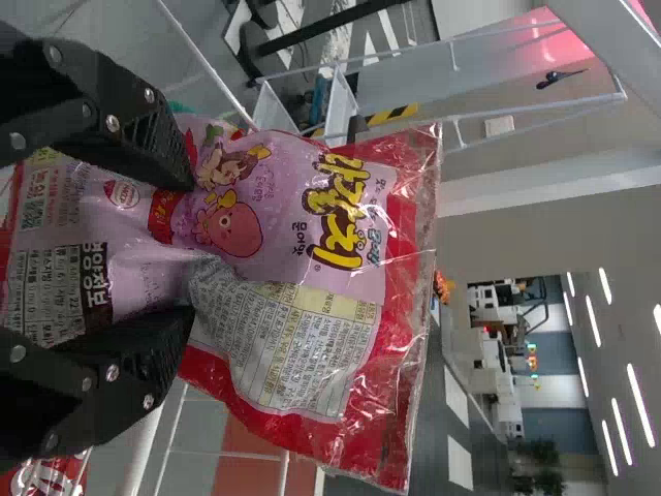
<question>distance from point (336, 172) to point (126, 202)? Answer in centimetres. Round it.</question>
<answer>7 centimetres.</answer>
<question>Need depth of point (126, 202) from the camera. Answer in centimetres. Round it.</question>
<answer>14 centimetres.</answer>
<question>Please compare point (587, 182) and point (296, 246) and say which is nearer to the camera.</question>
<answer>Point (296, 246).</answer>
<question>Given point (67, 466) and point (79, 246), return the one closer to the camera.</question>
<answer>Point (79, 246).</answer>
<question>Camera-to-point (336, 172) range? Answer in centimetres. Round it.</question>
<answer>14 centimetres.</answer>
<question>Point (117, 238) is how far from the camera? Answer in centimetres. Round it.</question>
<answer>14 centimetres.</answer>
